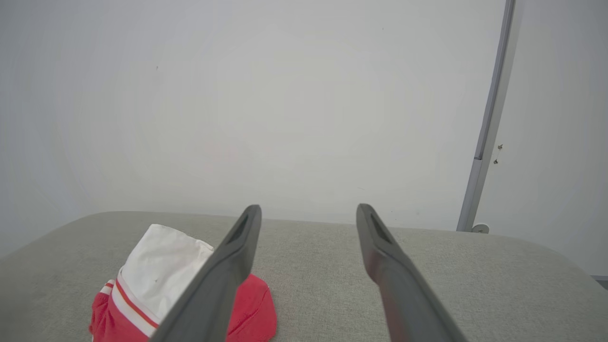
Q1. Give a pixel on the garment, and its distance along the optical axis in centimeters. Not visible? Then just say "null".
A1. (156, 280), 25.1 cm

